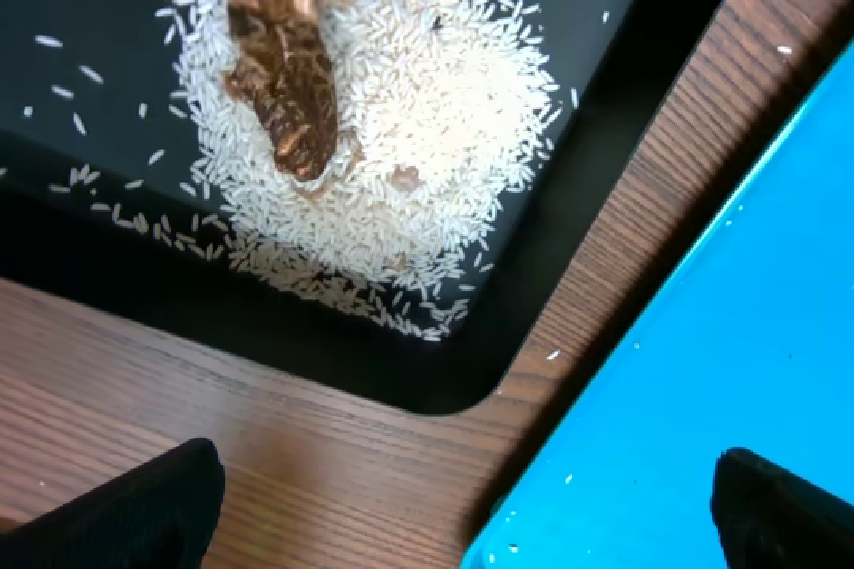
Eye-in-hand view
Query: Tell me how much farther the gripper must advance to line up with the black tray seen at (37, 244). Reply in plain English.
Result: The black tray seen at (37, 244) lies ahead of the gripper tips, along the gripper axis, by 3.2 inches.
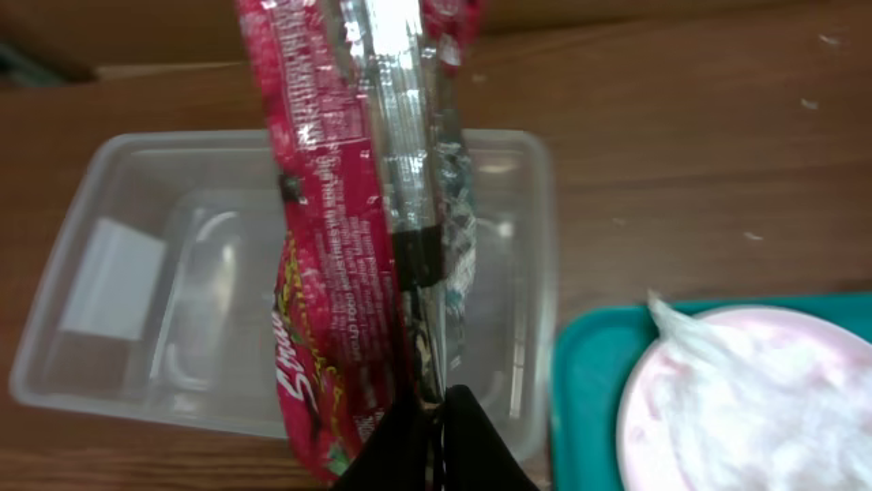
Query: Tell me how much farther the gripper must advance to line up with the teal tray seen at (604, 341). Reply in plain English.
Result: The teal tray seen at (604, 341) lies ahead of the gripper tips, along the gripper axis, by 7.2 inches.
